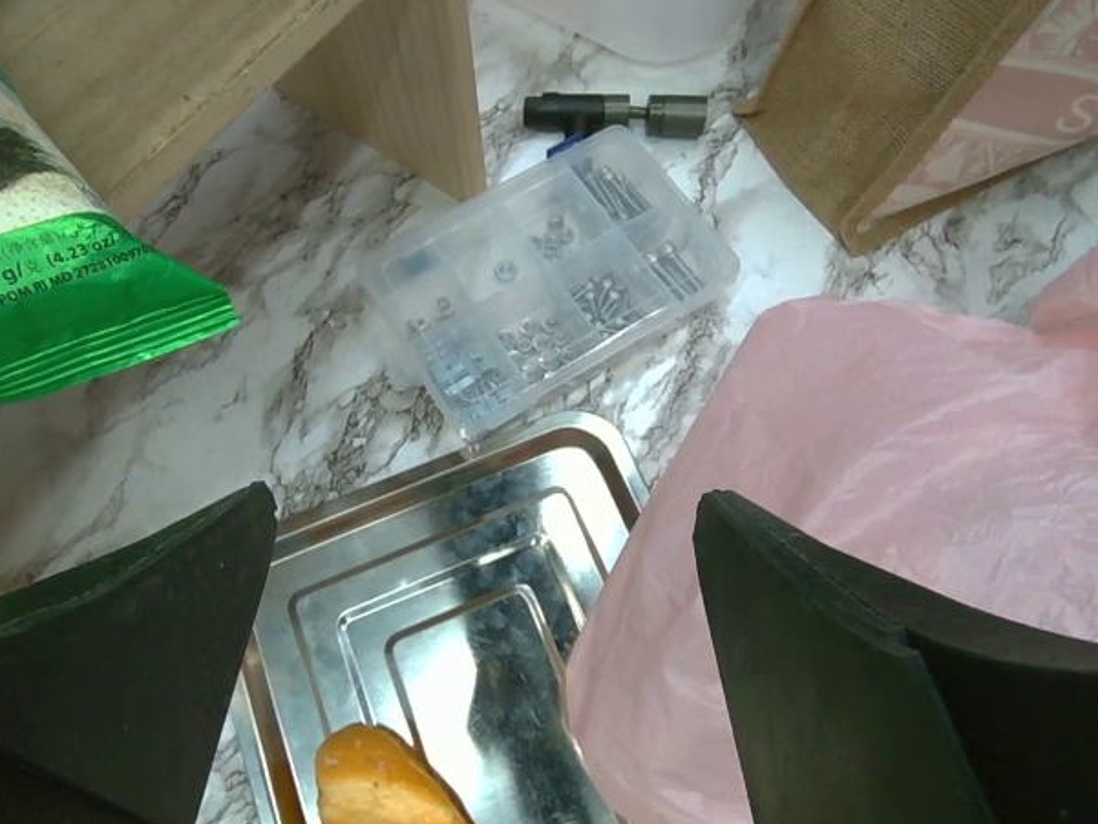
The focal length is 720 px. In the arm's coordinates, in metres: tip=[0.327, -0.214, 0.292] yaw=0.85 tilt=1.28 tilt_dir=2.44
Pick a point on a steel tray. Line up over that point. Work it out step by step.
Steel tray: pixel (426, 603)
Spot straight below the gripper: (529, 646)
Gap right in the image ≈ -0.059 m
Gap up in the image ≈ 0.023 m
Image right, in the arm's axes = (cos(yaw), sin(yaw)) = (cos(0.85), sin(0.85)) = (0.660, 0.751)
Image up, in the arm's axes = (-sin(yaw), cos(yaw)) = (-0.751, 0.660)
Move = gap right * image right + gap up * image up = -0.059 * (0.660, 0.751) + 0.023 * (-0.751, 0.660) = (-0.056, -0.029) m
Goal = tip + move = (0.327, -0.214) + (-0.056, -0.029) = (0.271, -0.243) m
Length of the move = sqrt((-0.056)^2 + (-0.029)^2) = 0.063 m
Lined up already (within 0.02 m)? 0.063 >= 0.02, so no
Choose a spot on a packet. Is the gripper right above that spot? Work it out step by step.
Packet: pixel (48, 300)
Spot straight below the gripper: (529, 646)
Gap right in the image ≈ -0.110 m
Gap up in the image ≈ 0.054 m
Image right, in the arm's axes = (cos(yaw), sin(yaw)) = (cos(0.85), sin(0.85)) = (0.660, 0.751)
Image up, in the arm's axes = (-sin(yaw), cos(yaw)) = (-0.751, 0.660)
Move = gap right * image right + gap up * image up = -0.110 * (0.660, 0.751) + 0.054 * (-0.751, 0.660) = (-0.113, -0.047) m
Goal = tip + move = (0.327, -0.214) + (-0.113, -0.047) = (0.214, -0.261) m
Length of the move = sqrt((-0.113)^2 + (-0.047)^2) = 0.122 m
Lined up (within 0.02 m)? 0.122 >= 0.02, so no
